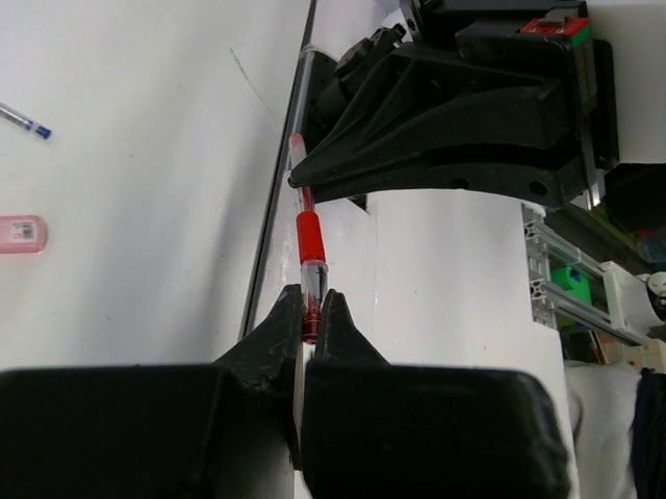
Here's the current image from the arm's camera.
Prompt: Tell me how far into the scene the point at (338, 209) sits, measured from the camera.
Response: approx. 50cm

Prompt: Depth of the point at (147, 35) from the viewer?
Response: approx. 41cm

Prompt: Find out if the point at (363, 202) is farther than 100cm from the camera
Response: no

Prompt: Report the depth value at the point at (575, 79).
Response: approx. 12cm

Prompt: Which of the point at (647, 227) and the point at (263, 212) is at the greater distance from the camera?
Response: the point at (647, 227)

